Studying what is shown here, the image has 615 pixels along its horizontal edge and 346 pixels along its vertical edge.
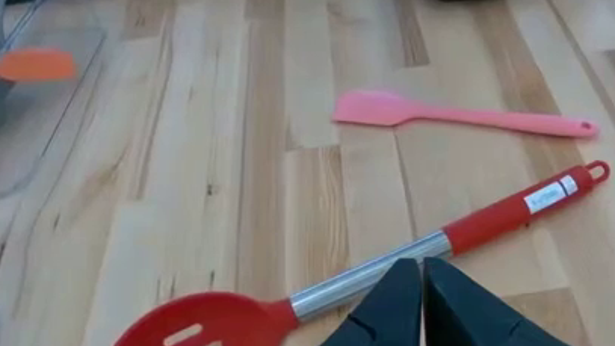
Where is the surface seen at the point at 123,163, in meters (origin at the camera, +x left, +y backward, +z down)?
(0.148, -0.426, -0.007)

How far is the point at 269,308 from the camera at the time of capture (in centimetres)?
29.7

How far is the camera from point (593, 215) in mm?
305

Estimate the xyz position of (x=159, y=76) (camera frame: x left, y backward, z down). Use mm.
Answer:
(138, -493, -91)

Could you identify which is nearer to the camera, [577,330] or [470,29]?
[577,330]

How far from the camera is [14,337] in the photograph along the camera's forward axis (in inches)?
13.40

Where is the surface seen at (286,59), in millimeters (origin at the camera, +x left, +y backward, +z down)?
(18, -473, -106)

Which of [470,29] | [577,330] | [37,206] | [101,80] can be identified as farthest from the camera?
[101,80]

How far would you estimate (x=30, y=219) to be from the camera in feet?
1.327

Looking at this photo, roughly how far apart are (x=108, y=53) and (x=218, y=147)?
0.658 feet

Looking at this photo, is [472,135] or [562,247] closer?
[562,247]

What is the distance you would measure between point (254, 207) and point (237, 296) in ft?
0.297

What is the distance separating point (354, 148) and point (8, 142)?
30.7 cm

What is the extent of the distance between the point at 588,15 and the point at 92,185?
461 millimetres

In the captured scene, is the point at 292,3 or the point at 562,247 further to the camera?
the point at 292,3

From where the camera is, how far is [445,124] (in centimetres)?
38.3

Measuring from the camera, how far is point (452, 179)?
34.8cm

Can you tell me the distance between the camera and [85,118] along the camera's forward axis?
473 mm

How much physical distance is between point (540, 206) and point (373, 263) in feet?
0.381

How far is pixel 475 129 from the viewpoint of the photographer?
1.225 feet

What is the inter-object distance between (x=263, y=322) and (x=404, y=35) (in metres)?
0.303

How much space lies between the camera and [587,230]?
300mm

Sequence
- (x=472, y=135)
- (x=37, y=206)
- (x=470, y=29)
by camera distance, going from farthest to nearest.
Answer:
(x=470, y=29) → (x=37, y=206) → (x=472, y=135)
